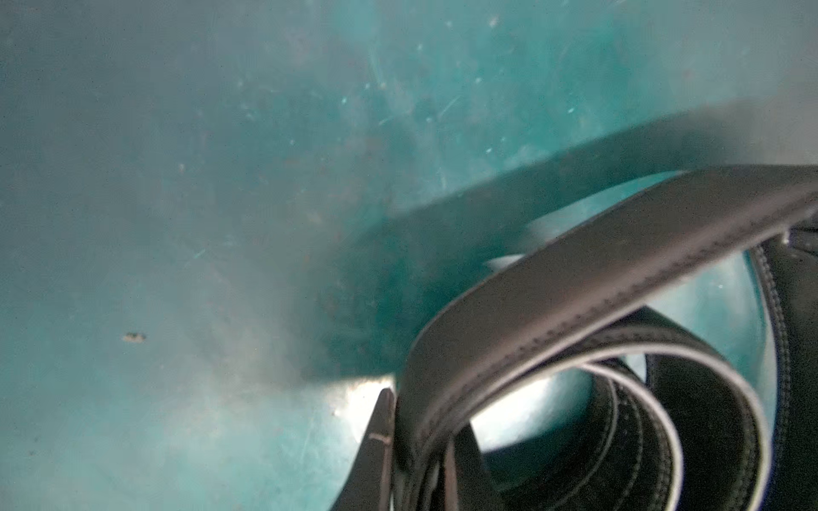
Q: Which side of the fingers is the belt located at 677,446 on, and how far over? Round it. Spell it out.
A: Four inches to the right.
